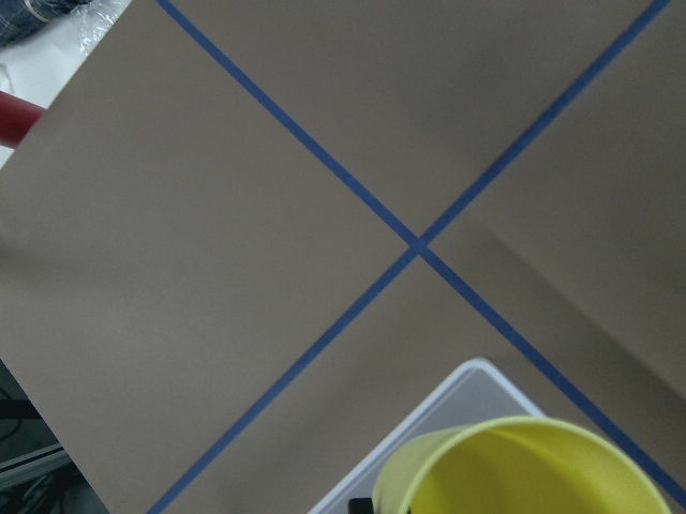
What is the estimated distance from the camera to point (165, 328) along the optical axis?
45.3 cm

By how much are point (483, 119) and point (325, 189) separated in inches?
5.49

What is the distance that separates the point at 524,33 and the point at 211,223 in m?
0.304

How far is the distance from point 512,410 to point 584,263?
121 millimetres

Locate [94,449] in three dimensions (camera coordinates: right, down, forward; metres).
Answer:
(-0.231, 0.176, 0.462)

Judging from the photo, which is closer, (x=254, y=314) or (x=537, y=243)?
(x=537, y=243)

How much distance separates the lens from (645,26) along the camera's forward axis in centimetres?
36.8

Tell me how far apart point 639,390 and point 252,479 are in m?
0.309

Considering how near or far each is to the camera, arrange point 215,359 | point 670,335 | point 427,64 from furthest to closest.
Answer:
point 215,359
point 427,64
point 670,335

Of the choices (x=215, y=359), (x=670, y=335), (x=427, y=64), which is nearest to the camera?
(x=670, y=335)

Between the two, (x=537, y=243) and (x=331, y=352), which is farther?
(x=331, y=352)

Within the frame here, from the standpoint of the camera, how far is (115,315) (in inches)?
18.39

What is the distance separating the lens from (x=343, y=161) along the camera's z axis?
0.421m

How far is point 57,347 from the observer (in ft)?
1.579

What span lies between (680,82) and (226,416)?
44.1cm

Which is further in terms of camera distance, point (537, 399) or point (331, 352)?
point (331, 352)

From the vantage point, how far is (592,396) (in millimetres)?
360

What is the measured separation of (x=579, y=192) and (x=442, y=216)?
102 millimetres

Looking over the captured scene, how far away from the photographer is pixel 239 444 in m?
0.426

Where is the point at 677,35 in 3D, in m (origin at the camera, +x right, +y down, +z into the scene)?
(0.245, -0.164, 0.362)

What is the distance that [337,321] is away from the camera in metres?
0.412

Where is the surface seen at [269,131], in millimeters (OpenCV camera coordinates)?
(-65, -114, 441)

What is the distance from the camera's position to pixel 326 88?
0.430m
